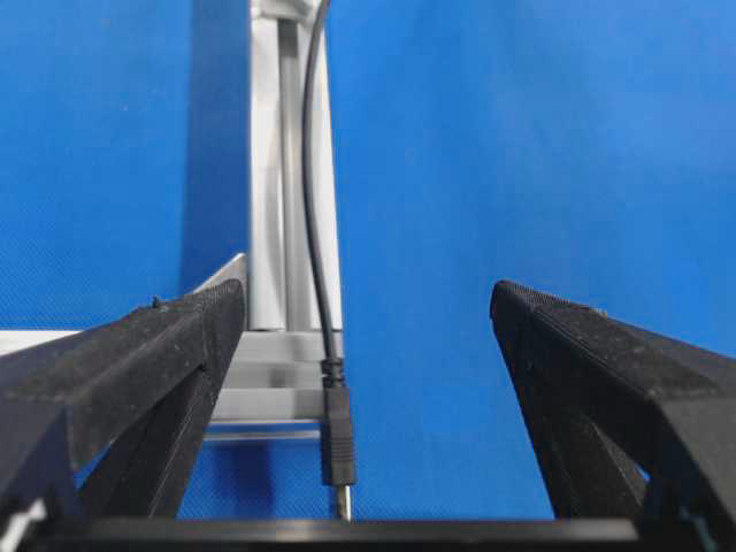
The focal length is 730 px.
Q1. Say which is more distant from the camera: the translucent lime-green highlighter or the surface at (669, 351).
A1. I don't see the translucent lime-green highlighter anywhere in the frame.

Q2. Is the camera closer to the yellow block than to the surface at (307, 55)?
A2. I don't see a yellow block.

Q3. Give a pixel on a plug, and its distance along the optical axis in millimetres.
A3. (336, 442), 208 mm

